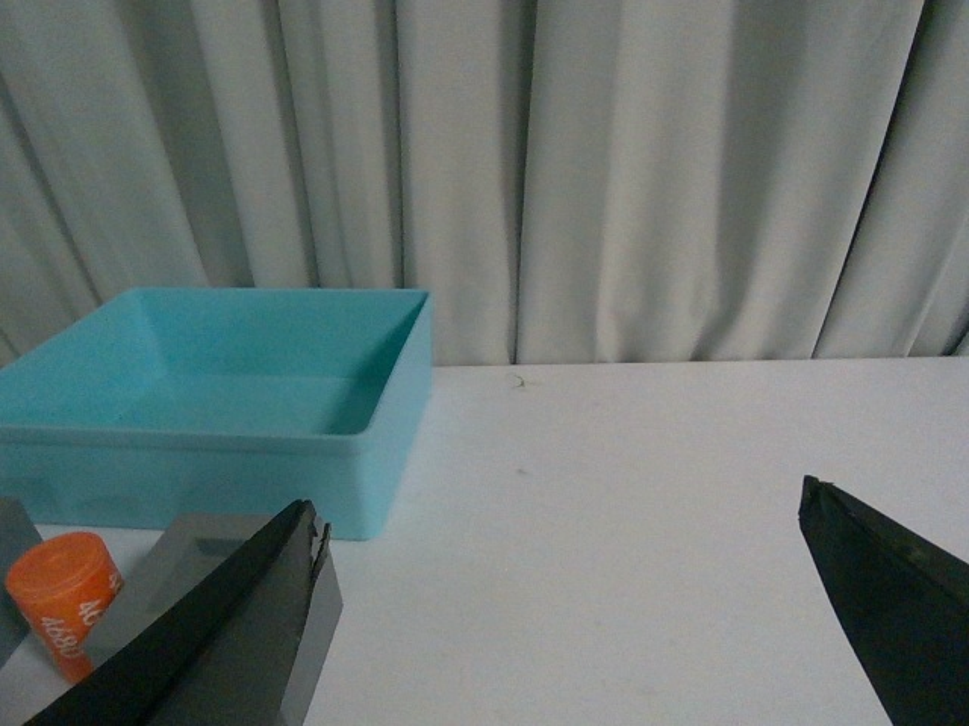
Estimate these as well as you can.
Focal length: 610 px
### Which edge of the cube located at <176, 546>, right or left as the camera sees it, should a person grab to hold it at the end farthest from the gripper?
left

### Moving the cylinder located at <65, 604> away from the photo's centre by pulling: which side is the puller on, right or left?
left

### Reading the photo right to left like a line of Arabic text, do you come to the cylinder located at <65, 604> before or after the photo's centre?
after

